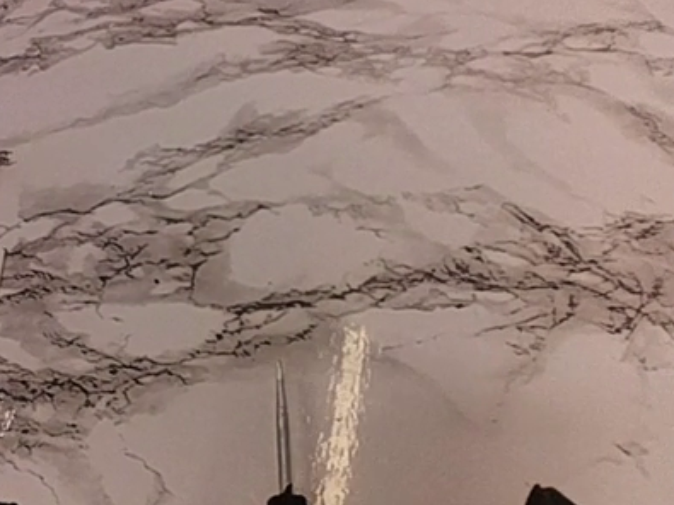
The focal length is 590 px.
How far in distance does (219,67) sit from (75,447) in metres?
0.215

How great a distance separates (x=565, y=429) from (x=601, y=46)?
228 mm

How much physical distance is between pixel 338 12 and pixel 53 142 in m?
0.184

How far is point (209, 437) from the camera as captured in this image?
0.203 metres

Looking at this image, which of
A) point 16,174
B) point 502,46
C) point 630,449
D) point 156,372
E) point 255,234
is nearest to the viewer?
point 630,449

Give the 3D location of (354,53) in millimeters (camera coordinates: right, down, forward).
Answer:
(11, -110, 314)

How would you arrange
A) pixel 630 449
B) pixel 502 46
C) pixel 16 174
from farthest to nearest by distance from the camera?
pixel 502 46, pixel 16 174, pixel 630 449

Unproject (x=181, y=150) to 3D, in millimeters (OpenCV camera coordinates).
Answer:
(-76, -50, 280)

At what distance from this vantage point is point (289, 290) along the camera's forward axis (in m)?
0.235

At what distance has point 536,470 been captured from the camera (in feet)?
0.627

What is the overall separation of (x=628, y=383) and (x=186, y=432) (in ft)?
0.552

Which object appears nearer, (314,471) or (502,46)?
(314,471)

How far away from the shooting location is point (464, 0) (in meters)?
0.340

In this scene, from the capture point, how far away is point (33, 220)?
26.1cm

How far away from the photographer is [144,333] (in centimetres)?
22.6

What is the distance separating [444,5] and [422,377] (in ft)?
0.767

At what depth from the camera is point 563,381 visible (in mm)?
208

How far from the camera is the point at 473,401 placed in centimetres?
20.7

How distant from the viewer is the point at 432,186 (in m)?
0.260

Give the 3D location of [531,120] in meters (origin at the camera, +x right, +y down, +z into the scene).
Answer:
(0.098, -0.065, 0.280)

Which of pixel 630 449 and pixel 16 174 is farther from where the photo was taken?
pixel 16 174

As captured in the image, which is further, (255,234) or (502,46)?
(502,46)

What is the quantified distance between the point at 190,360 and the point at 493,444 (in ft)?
0.386
